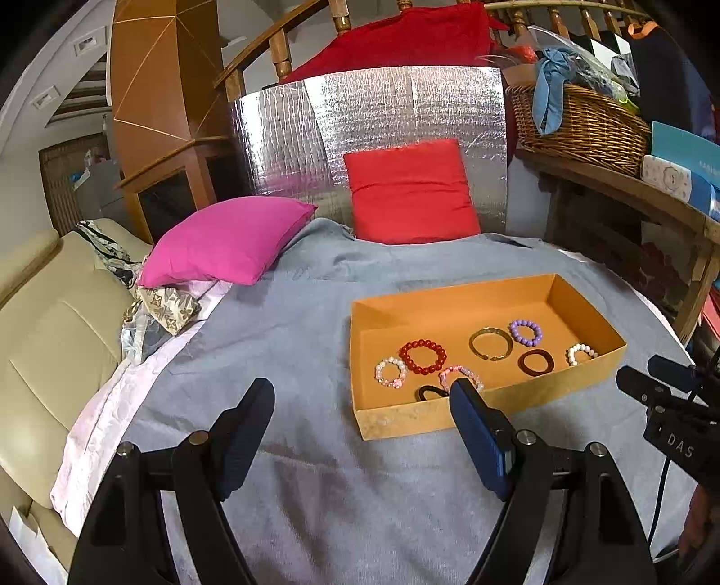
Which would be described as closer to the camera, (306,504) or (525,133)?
(306,504)

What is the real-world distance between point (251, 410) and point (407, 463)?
8.93 inches

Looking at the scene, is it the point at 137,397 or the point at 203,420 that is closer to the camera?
the point at 203,420

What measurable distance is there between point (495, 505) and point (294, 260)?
1.971 ft

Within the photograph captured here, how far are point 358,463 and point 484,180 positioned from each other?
3.355 feet

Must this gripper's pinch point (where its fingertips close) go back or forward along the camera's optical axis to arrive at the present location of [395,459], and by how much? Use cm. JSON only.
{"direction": "forward", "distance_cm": 13.2}

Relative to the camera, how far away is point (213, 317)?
22.00 inches

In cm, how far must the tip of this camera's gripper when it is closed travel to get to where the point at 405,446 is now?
19.1

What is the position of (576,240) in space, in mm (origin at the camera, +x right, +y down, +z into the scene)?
(894, -281, 852)

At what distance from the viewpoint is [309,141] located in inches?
33.73

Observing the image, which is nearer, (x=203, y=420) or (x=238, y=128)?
(x=203, y=420)

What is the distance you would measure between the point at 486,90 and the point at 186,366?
118.2 centimetres

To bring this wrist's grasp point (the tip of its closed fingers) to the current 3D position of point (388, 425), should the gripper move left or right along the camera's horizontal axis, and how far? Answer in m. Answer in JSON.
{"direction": "right", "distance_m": 0.030}

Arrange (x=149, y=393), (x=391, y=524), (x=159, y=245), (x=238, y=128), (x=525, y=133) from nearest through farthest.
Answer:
(x=391, y=524) < (x=149, y=393) < (x=159, y=245) < (x=525, y=133) < (x=238, y=128)

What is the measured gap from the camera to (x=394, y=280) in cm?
57.5

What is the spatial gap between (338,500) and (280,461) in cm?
8.5

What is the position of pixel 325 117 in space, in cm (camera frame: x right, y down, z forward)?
(-12.3, -67.9, 80.2)

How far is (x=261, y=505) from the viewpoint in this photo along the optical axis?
8.95 inches

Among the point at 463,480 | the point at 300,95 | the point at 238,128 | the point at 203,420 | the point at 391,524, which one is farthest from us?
the point at 238,128

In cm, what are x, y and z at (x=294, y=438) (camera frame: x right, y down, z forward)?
(-8.0, 15.7, 30.2)

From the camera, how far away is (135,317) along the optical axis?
0.528 metres

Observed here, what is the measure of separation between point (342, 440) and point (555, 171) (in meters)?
0.929

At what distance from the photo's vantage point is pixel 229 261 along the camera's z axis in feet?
1.570

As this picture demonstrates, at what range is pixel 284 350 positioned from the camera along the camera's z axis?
17.33 inches

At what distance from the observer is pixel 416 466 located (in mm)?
251

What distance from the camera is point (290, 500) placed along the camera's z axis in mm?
233

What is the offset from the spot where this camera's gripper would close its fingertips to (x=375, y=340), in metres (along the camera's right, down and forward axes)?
(0.024, 0.015, 0.293)
